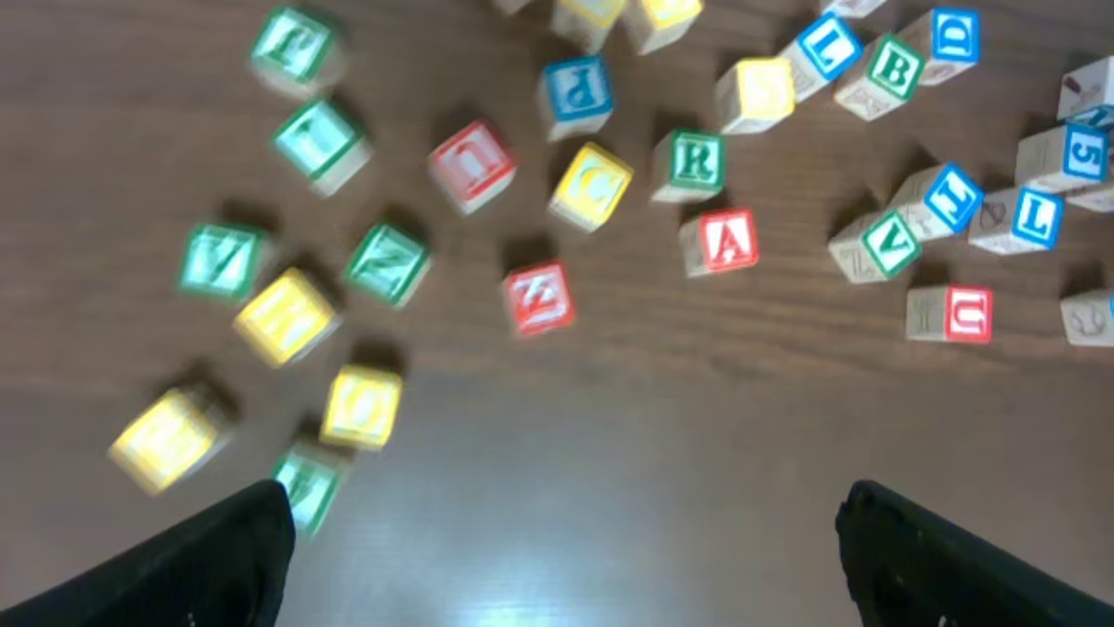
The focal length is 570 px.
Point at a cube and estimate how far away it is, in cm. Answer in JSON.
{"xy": [284, 323], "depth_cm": 26.1}
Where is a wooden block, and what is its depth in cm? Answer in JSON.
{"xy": [1015, 225], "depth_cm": 32.3}
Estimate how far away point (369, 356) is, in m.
0.296
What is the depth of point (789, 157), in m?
0.335
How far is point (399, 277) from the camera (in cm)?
26.9
